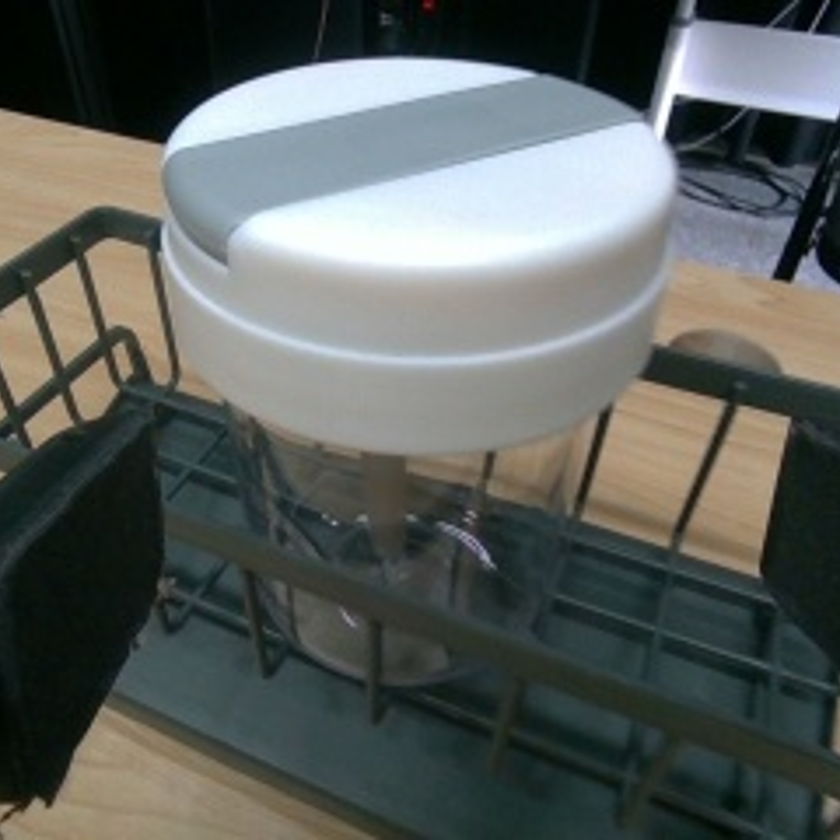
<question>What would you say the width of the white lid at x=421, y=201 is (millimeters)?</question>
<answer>74</answer>
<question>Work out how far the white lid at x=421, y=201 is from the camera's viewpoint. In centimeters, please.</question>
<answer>10.2</answer>
